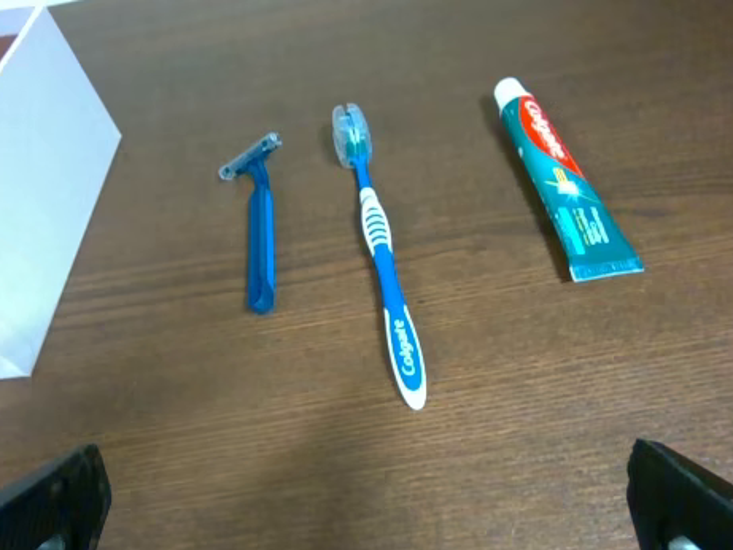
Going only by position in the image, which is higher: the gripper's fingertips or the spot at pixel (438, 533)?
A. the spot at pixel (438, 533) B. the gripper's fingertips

B. the gripper's fingertips

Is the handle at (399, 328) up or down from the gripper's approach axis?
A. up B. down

B. down

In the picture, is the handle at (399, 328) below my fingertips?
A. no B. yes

A. no

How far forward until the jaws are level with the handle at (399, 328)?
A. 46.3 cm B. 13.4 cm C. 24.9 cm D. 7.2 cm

B. 13.4 cm

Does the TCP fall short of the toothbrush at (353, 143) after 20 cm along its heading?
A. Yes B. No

A. Yes

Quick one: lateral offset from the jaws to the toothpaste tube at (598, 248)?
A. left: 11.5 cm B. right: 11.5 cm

B. right: 11.5 cm

